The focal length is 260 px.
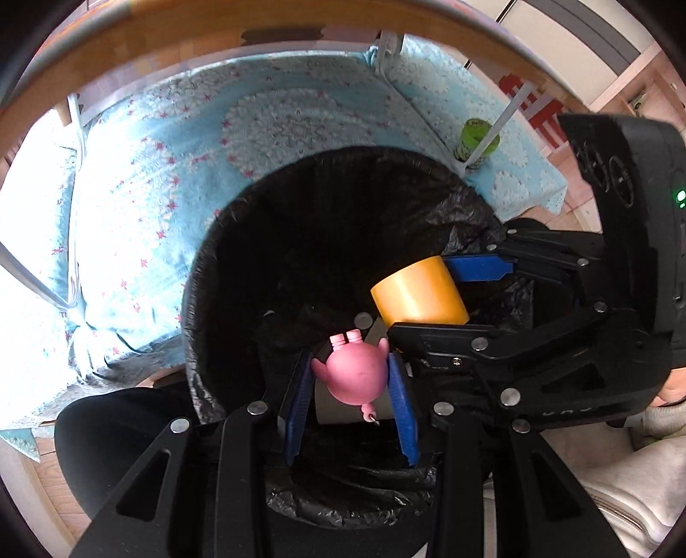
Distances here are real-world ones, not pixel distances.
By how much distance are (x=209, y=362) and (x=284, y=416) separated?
5.3cm

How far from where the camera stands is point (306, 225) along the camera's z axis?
170mm

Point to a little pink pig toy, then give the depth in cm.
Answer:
[354, 373], 10.6 cm

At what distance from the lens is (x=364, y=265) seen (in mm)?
259

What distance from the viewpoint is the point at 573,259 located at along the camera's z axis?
0.343 feet

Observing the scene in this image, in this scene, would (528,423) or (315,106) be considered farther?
(315,106)

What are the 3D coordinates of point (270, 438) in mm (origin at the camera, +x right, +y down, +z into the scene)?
(-24, 43, 67)

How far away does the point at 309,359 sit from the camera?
0.365 feet

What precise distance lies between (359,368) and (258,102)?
420mm

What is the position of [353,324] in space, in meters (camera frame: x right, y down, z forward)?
(0.003, 0.034, 0.287)

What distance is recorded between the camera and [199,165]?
271 mm

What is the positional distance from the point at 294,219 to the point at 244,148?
22.7 cm

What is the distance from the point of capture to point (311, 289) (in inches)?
9.89

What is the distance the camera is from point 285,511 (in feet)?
0.316

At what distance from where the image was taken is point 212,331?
112 millimetres

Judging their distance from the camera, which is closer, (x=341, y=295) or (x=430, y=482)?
(x=430, y=482)

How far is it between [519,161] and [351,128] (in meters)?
0.475

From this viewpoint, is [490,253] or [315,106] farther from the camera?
[315,106]

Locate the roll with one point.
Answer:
(417,297)

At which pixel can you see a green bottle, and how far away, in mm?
[474,140], 363 mm

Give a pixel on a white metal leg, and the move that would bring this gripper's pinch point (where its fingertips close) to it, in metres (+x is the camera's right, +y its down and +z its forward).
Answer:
[497,129], offset (0.230, -0.291, 0.175)
